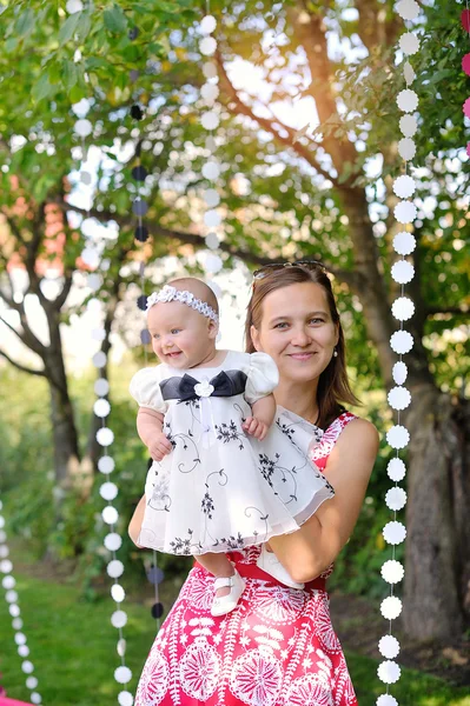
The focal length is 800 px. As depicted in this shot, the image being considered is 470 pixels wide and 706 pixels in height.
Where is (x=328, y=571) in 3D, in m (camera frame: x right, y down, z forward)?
(0.20, 0.47, 1.71)

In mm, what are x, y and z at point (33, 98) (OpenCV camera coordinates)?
(-620, -785, 2475)

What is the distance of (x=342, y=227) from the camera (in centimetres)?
524

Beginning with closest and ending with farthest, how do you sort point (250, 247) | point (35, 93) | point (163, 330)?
point (163, 330), point (35, 93), point (250, 247)

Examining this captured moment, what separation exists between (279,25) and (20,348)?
815 cm

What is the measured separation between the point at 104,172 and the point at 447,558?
2.58 metres

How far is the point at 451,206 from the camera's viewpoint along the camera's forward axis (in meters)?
3.85

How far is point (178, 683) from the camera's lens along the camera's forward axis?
1.66 metres

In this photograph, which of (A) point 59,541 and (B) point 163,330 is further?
(A) point 59,541

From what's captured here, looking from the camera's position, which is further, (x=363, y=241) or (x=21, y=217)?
(x=21, y=217)

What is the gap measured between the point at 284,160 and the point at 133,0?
9.46 feet

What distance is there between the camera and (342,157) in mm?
3689

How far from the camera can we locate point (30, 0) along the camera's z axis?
7.18 feet

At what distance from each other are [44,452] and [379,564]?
237 inches

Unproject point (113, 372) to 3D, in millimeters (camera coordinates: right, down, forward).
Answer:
(-1503, 241, 9961)

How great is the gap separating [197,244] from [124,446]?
3597mm

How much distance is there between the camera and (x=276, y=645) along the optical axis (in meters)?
1.61

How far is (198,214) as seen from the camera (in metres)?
7.01

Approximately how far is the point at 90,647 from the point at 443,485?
2.38m

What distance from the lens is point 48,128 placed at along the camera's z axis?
380 centimetres

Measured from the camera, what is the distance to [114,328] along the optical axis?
705 cm

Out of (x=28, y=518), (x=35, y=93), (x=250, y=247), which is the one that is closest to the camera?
(x=35, y=93)

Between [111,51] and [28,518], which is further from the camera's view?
[28,518]
